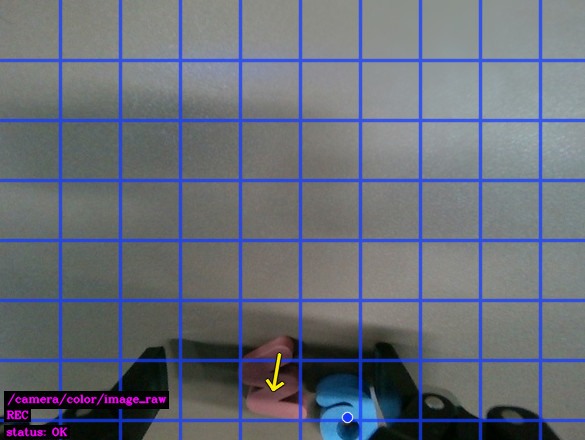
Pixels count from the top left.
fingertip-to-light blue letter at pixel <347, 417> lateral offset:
3.2cm right
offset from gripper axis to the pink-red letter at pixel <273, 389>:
0.2cm right, 0.7cm down
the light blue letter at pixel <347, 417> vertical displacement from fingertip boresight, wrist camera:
1.8cm down
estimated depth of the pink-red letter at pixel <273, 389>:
14.4cm
